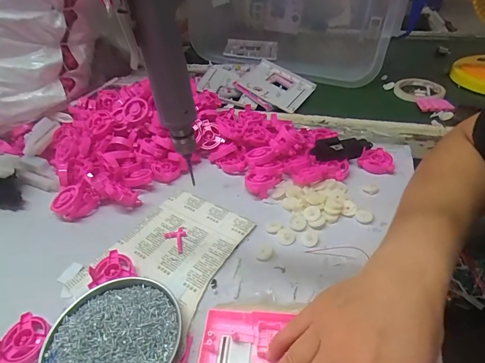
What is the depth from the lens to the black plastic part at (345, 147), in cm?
54.0
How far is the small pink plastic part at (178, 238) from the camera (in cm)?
44.5
